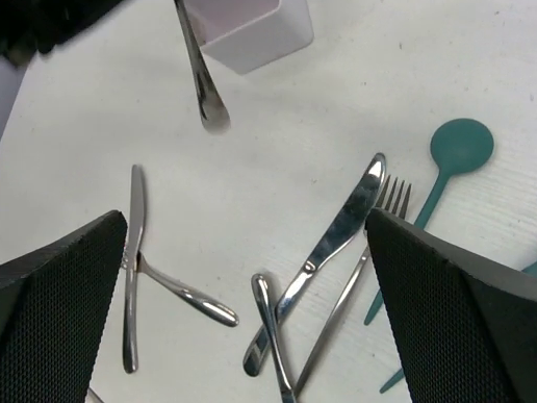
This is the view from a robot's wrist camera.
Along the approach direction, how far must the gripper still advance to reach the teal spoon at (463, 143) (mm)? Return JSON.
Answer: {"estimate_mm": 122}
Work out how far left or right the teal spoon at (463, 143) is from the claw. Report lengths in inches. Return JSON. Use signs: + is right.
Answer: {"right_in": 6.3}
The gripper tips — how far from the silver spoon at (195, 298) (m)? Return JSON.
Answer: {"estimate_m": 0.287}
